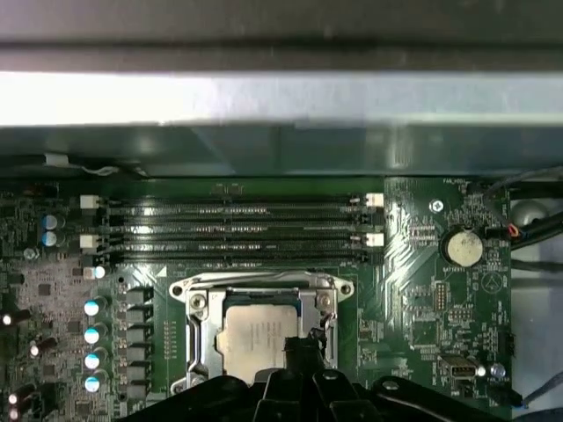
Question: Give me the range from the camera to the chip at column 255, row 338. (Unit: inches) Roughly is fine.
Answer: 7 inches.

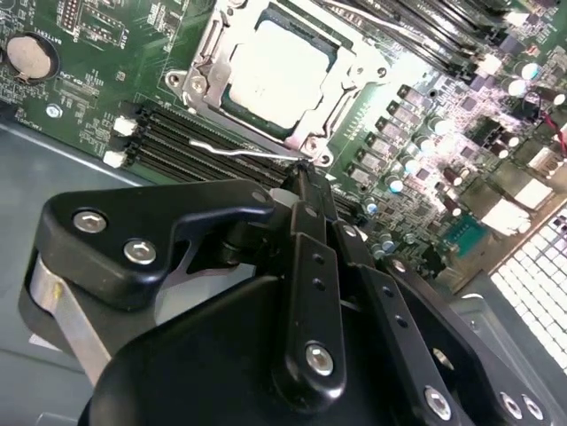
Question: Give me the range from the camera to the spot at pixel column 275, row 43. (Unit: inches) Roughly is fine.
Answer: 7 inches.

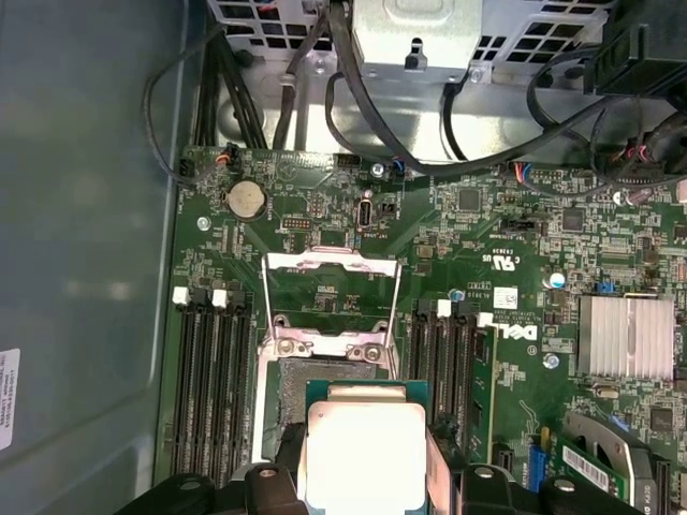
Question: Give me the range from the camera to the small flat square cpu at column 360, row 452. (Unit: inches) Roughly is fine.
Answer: 6 inches.

